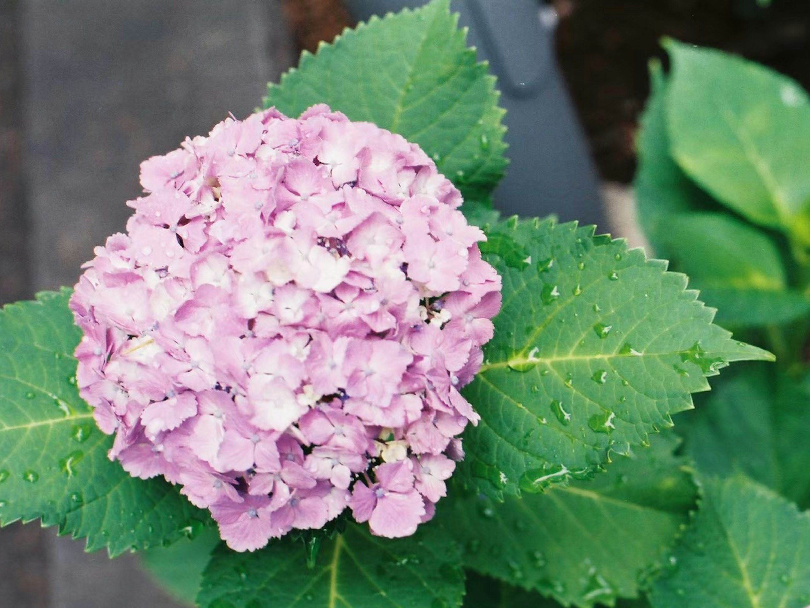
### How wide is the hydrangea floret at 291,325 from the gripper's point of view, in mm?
155

